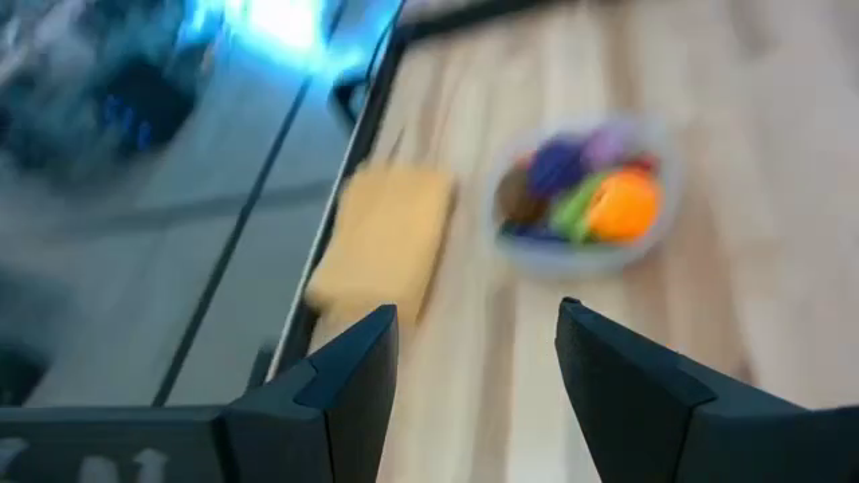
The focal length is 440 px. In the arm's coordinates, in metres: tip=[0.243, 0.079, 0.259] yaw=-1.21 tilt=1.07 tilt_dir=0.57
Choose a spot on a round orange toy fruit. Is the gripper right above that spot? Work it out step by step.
Round orange toy fruit: pixel (622, 215)
Going straight down, the gripper lands: below the picture
Offset right in the picture ≈ 0.072 m
Offset up in the picture ≈ 0.177 m
Picture right, in the arm's axes = (cos(yaw), sin(yaw)) = (cos(-1.21), sin(-1.21)) = (0.353, -0.936)
Picture up, in the arm's axes = (-sin(yaw), cos(yaw)) = (0.936, 0.353)
Move = offset right × picture right + offset up × picture up = 0.072 × (0.353, -0.936) + 0.177 × (0.936, 0.353) = (0.191, -0.005) m
New position = tip + move = (0.243, 0.079) + (0.191, -0.005) = (0.434, 0.074) m
Distance to move = √(0.191² + (-0.005)²) = 0.191 m
Lined up (within 0.02 m)? 0.191 ≥ 0.02, so no
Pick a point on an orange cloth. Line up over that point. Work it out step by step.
Orange cloth: pixel (373, 270)
Going straight down, the gripper lands: below the picture
Offset right in the picture ≈ -0.168 m
Offset up in the picture ≈ 0.214 m
Picture right, in the arm's axes = (cos(yaw), sin(yaw)) = (cos(-1.21), sin(-1.21)) = (0.353, -0.936)
Picture up, in the arm's axes = (-sin(yaw), cos(yaw)) = (0.936, 0.353)
Move = offset right × picture right + offset up × picture up = -0.168 × (0.353, -0.936) + 0.214 × (0.936, 0.353) = (0.141, 0.233) m
New position = tip + move = (0.243, 0.079) + (0.141, 0.233) = (0.384, 0.312) m
Distance to move = √(0.141² + 0.233²) = 0.272 m
Already lined up (within 0.02 m)? 0.272 ≥ 0.02, so no
